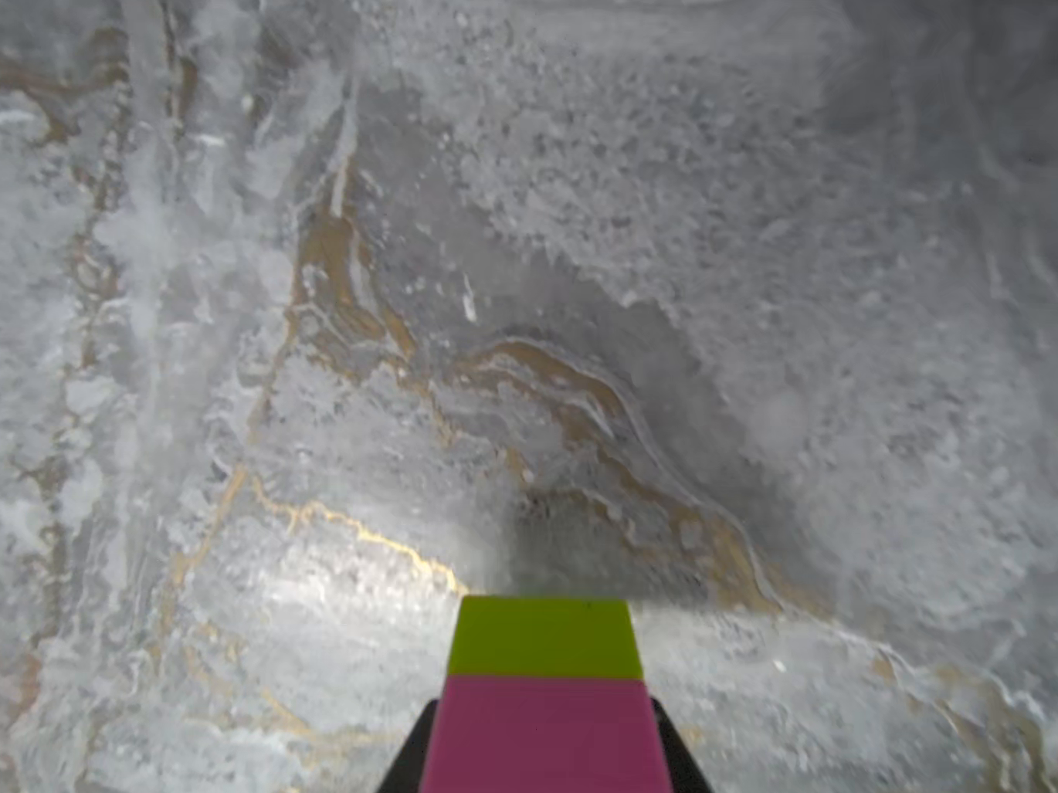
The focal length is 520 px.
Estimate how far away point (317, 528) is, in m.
0.115
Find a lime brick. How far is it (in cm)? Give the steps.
Pixel: (525, 639)
Endpoints: (455, 634), (634, 639)
Size in the image = √((634 − 455)² + (639 − 634)²) = 179 px
Physical size ≈ 3.1 cm
Distance from the camera = focal length × physical size / size in the image = 520 × 3.1 / 179 = 9.0 cm
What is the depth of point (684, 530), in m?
0.112
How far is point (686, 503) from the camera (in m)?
0.110
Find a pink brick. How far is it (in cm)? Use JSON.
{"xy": [546, 784], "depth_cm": 6.9}
